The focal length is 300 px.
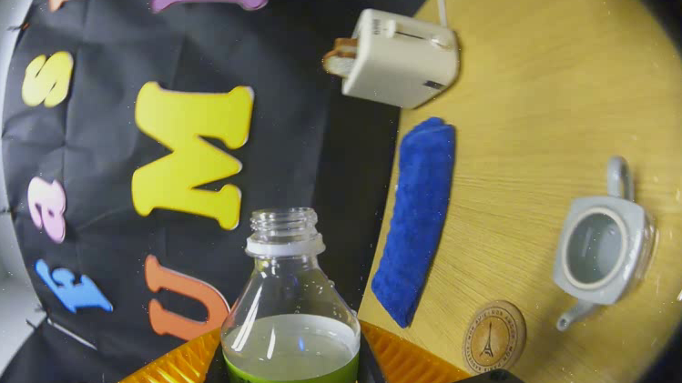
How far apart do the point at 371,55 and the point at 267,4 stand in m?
0.315

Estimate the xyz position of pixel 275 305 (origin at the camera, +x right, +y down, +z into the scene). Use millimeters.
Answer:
(-22, 46, 93)

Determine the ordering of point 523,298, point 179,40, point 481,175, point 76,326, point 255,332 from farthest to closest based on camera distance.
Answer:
point 76,326 > point 179,40 > point 481,175 > point 523,298 > point 255,332

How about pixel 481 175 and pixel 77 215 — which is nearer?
pixel 481 175

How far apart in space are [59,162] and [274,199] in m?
0.618

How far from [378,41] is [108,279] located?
0.900 metres

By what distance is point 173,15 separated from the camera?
43.6 centimetres

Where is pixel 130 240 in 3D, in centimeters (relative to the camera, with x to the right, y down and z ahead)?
(-51.5, 13.8, 56.5)

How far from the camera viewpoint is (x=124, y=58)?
0.460m

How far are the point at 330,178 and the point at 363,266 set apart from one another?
230mm

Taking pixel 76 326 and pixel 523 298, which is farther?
pixel 76 326

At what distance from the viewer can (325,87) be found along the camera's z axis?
522mm

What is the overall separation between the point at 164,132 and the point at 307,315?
0.574 m

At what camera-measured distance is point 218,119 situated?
511 mm

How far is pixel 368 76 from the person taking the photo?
40.6 centimetres

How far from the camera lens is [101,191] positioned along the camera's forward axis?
1.697 ft

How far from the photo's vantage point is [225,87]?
50.1 centimetres

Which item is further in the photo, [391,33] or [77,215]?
[77,215]

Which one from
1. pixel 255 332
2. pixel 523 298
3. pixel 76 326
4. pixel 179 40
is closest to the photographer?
pixel 255 332

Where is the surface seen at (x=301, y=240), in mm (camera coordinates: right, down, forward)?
(-14, 20, 101)

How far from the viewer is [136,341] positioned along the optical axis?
597 millimetres

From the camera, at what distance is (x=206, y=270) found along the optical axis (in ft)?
1.899

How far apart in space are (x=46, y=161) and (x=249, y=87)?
25.32 inches
